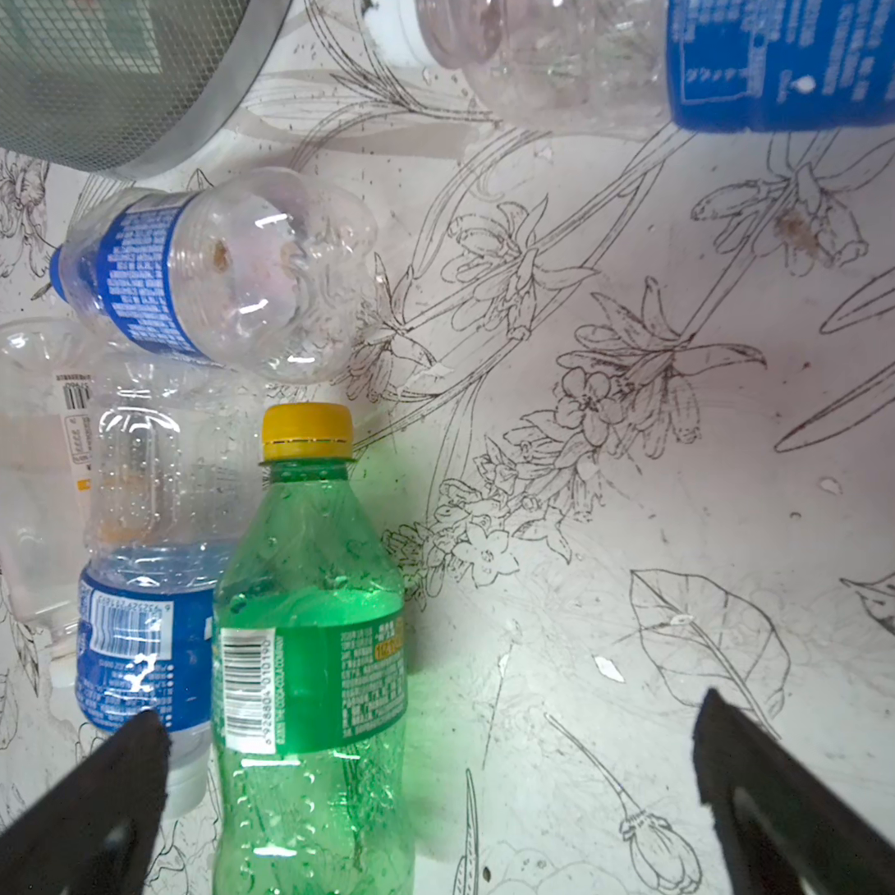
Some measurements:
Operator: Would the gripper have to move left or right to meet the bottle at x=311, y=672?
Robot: Left.
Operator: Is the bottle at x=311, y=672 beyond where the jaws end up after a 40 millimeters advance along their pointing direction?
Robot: Yep.
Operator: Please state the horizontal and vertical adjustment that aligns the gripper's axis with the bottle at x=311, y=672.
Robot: Left by 35 millimeters and down by 42 millimeters.
